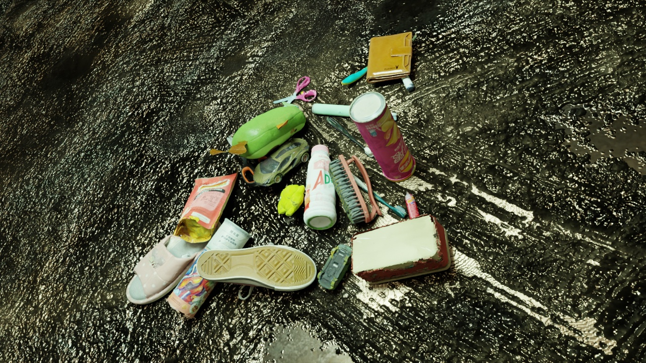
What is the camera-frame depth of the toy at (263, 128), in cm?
109.3
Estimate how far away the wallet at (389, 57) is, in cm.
110.3
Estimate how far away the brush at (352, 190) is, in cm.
94.5
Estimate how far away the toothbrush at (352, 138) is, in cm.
107.0
